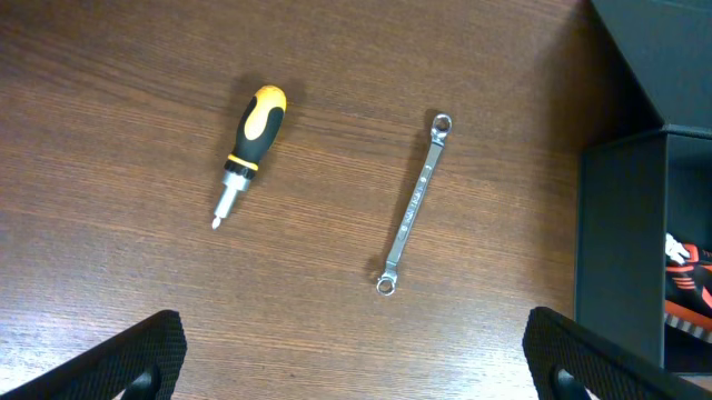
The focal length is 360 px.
Operator: The yellow-black screwdriver closer than 5 inches to the fingertips? Yes or no?
Robot: no
Operator: Can you see if the silver wrench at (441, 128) is left of the fingertips? Yes or no?
Robot: no
Operator: Distance of the silver wrench from the lens in inches?
Robot: 12.9
